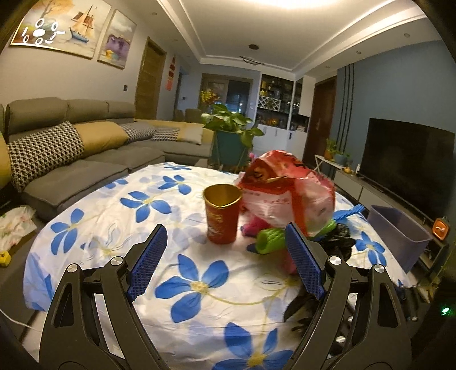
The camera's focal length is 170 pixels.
Q: Find the potted plant in the camera frame (x right, y down, z forward) and report its coordinates in centimetres.
A: (2.9, -19.6, 69.2)
Q: What are the camera-frame x, y, z coordinates of the green wrapper, in centimetres? The axes are x right, y down, z forward.
A: (5.6, 7.5, 20.7)
Q: Can you work out the 3D position of the red paper cup relative to the camera? Please use x right, y down, z forward and give the numbers in centimetres.
A: (-0.6, 4.7, 23.5)
